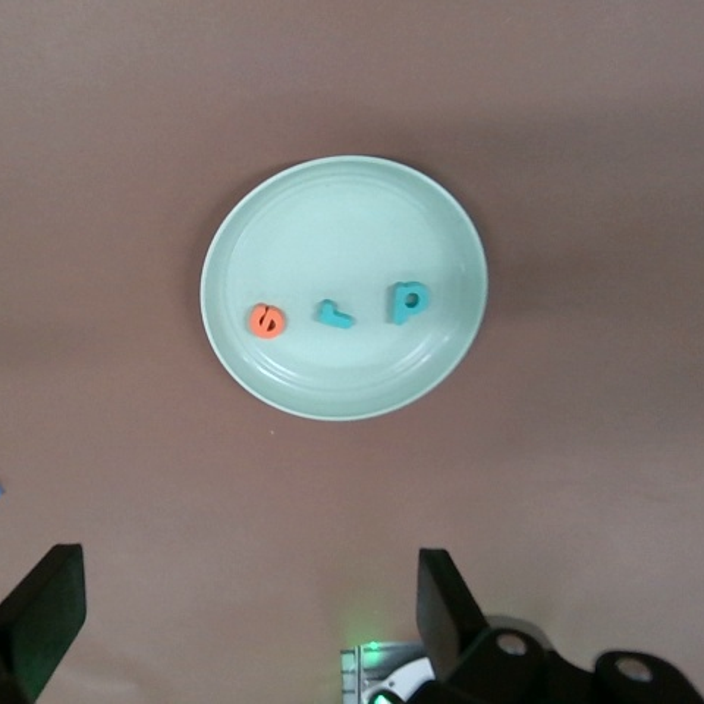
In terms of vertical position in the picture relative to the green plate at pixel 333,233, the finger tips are further down.
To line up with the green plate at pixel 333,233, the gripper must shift right.
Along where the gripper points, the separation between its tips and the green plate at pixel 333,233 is 24 cm.
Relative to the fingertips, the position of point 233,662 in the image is lower.
